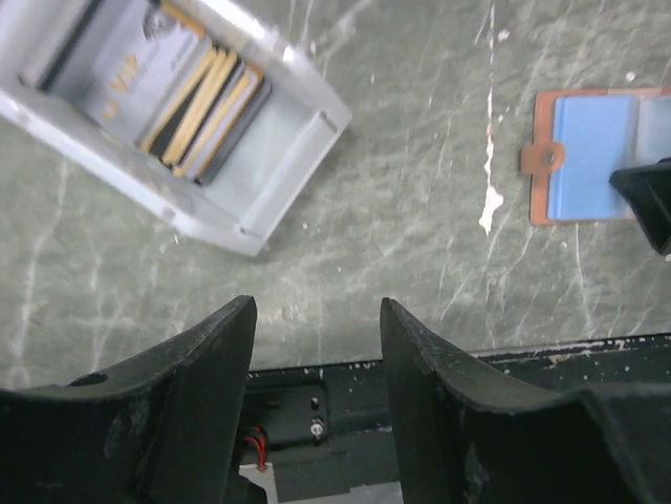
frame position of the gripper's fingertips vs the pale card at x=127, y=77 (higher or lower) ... Lower.
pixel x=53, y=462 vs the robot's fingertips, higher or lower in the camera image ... Lower.
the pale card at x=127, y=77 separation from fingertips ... 229 mm.
